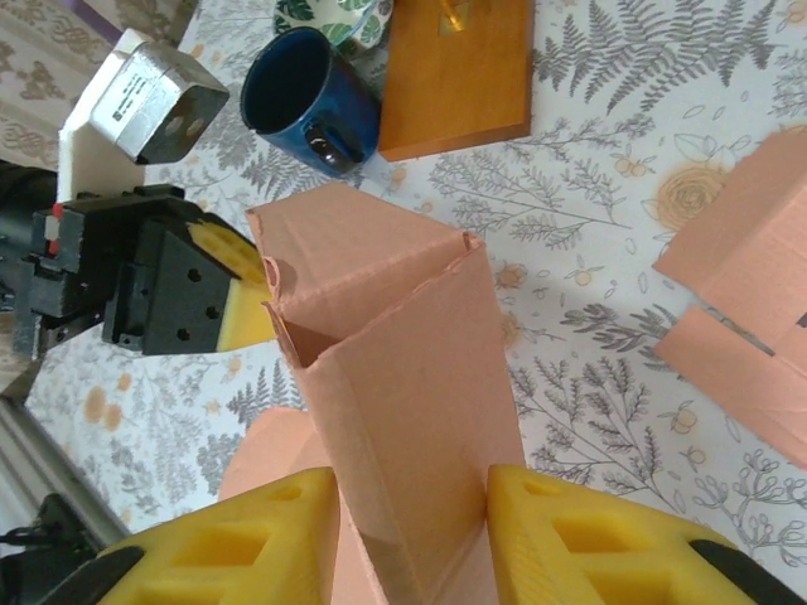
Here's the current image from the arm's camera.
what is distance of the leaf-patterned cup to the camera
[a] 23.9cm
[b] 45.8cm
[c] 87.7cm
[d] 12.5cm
[b] 45.8cm
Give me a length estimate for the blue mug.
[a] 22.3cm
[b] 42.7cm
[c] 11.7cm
[c] 11.7cm
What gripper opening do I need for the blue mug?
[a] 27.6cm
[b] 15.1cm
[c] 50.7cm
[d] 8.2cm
[d] 8.2cm
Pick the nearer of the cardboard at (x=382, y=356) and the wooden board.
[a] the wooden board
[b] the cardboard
[b] the cardboard
